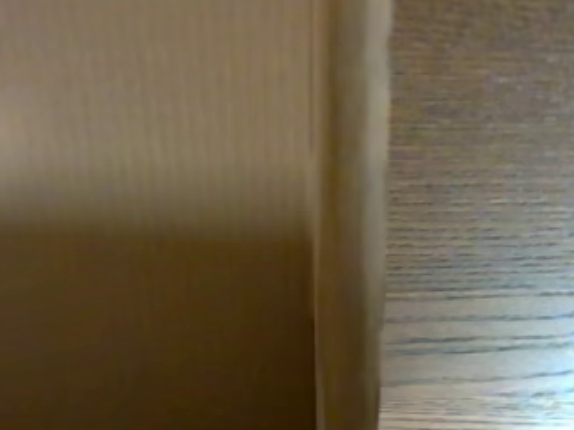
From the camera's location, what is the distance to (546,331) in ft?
0.525

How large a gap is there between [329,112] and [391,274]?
4.7cm

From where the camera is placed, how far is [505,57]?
0.460ft

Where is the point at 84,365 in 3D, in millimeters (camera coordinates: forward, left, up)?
(166, 57, -43)

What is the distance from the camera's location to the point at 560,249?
153mm

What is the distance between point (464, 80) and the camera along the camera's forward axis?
0.142 m

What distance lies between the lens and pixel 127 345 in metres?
0.164

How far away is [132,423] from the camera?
0.556 feet

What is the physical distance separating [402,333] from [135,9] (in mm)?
108

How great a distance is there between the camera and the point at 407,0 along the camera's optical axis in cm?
13.7

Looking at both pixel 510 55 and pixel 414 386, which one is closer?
pixel 510 55

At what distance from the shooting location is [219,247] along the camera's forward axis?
0.156m

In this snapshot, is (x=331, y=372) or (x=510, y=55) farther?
(x=331, y=372)

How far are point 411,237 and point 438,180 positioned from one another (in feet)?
0.055

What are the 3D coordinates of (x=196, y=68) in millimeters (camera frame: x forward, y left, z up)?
(144, 22, 35)

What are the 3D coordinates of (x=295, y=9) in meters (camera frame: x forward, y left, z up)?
(0.139, -0.002, 0.048)

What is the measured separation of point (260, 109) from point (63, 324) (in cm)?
8.1

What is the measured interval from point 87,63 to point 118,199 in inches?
1.34

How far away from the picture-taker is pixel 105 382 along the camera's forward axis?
0.548ft

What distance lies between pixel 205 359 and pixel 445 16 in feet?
0.361
